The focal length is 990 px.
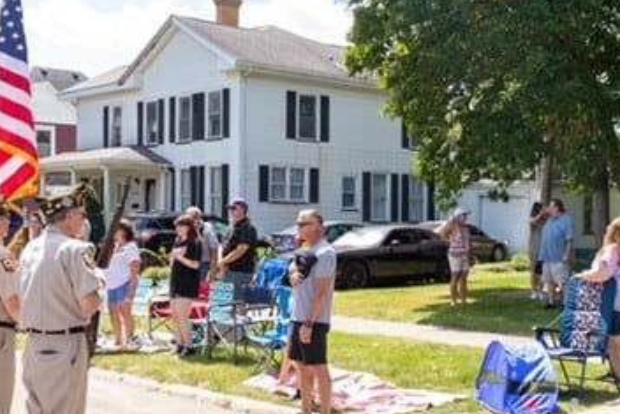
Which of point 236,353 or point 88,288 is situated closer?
point 88,288

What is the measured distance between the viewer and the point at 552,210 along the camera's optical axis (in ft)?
53.5

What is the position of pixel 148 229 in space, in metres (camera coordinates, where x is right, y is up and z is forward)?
(-4.46, -0.63, 27.52)

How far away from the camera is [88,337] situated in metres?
6.57

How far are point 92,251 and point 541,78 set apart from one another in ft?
42.4

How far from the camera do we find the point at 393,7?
718 inches

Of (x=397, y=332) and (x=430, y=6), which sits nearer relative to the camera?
(x=397, y=332)

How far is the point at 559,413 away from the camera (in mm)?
9333

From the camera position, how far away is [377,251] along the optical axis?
2331cm

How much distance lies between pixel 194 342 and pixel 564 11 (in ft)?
30.6

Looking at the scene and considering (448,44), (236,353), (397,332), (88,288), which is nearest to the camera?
(88,288)

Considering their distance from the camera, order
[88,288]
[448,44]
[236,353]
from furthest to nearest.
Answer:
1. [448,44]
2. [236,353]
3. [88,288]

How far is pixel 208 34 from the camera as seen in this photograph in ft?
111

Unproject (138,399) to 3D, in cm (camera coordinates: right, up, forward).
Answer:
(-190, -212, 1102)

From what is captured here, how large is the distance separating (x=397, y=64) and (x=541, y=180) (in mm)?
7687

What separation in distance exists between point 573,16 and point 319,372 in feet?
36.1

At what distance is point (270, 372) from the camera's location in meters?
11.6

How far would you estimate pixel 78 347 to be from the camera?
6.39 m

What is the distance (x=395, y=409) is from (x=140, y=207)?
1094 inches

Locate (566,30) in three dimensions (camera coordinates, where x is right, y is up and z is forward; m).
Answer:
(4.66, 3.20, 17.90)

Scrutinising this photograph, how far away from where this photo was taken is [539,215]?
18.0m

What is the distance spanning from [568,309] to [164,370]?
4.89m

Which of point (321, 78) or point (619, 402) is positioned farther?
point (321, 78)
